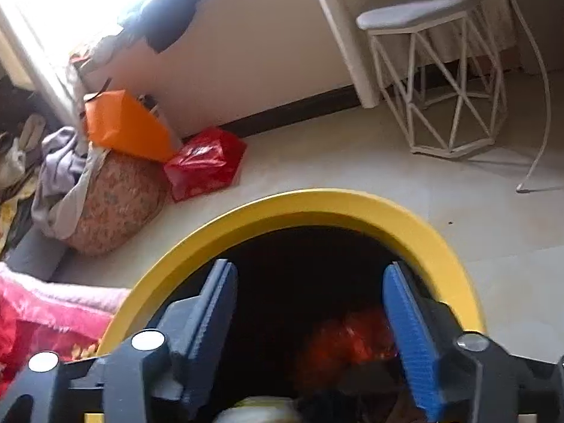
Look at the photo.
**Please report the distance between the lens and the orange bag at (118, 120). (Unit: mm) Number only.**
1355

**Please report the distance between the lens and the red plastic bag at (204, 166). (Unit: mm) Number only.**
1428

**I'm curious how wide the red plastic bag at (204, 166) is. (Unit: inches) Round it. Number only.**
14

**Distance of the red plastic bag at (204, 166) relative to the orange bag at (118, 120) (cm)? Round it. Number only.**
42

